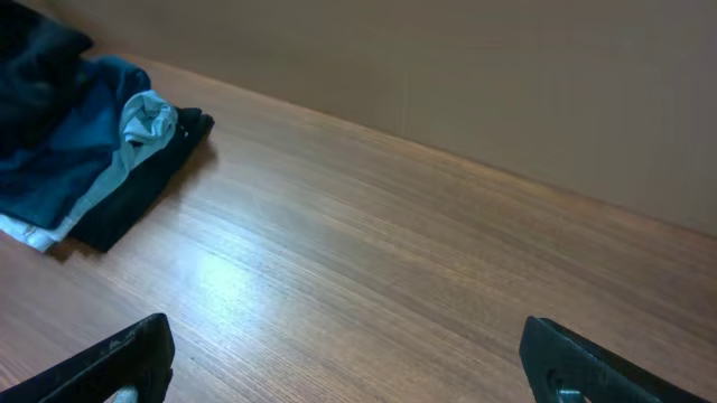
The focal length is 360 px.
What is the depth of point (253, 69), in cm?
59.4
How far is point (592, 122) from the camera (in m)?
0.372
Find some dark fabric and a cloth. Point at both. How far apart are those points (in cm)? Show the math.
Dark fabric: pixel (110, 218), depth ~ 50.3 cm
Cloth: pixel (155, 118), depth ~ 52.0 cm
Offset across the image ~ 15.4 cm
Depth offset = 52.0 - 50.3 = 1.7 cm
Distance = sqrt(offset across the image**2 + depth offset**2) = sqrt(15.4**2 + 1.7**2) = 15.5 cm
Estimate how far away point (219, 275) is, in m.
0.468
